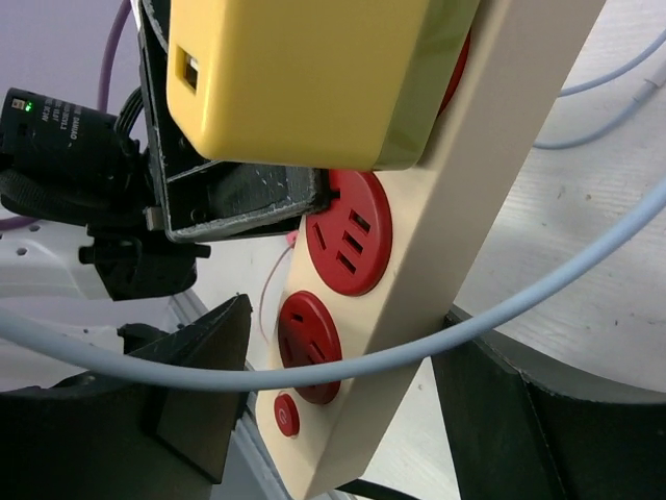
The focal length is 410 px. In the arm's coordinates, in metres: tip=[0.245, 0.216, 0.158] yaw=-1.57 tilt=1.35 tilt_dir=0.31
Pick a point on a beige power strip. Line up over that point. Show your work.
Beige power strip: at (444, 200)
Going straight down, the gripper lands at: (337, 305)
Offset right in the picture ≈ 0.067 m
Offset up in the picture ≈ 0.011 m
Picture right, in the arm's axes = (cos(yaw), sin(yaw)) = (cos(-1.57), sin(-1.57)) = (0.001, -1.000)
Picture up, in the arm's axes = (-sin(yaw), cos(yaw)) = (1.000, 0.001)
Move = offset right × picture right + offset up × picture up = 0.067 × (0.001, -1.000) + 0.011 × (1.000, 0.001) = (0.011, -0.067) m
Target = tip + move = (0.245, 0.216) + (0.011, -0.067) = (0.256, 0.149) m
Length of the move = √(0.011² + (-0.067)²) = 0.068 m
Lined up before moving (within 0.02 m)? 0.068 ≥ 0.02, so no
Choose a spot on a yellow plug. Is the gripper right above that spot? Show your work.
Yellow plug: at (323, 83)
Going straight down, the gripper lands at: (337, 305)
Offset right in the picture ≈ 0.076 m, after correcting for the viewing angle (in raw pixels, the point is left of the landing spot)
Offset up in the picture ≈ 0.016 m
Picture right, in the arm's axes = (cos(yaw), sin(yaw)) = (cos(-1.57), sin(-1.57)) = (0.001, -1.000)
Picture up, in the arm's axes = (-sin(yaw), cos(yaw)) = (1.000, 0.001)
Move = offset right × picture right + offset up × picture up = 0.076 × (0.001, -1.000) + 0.016 × (1.000, 0.001) = (0.016, -0.076) m
Target = tip + move = (0.245, 0.216) + (0.016, -0.076) = (0.261, 0.140) m
Length of the move = √(0.016² + (-0.076)²) = 0.078 m
Lined up (within 0.02 m)? 0.078 ≥ 0.02, so no
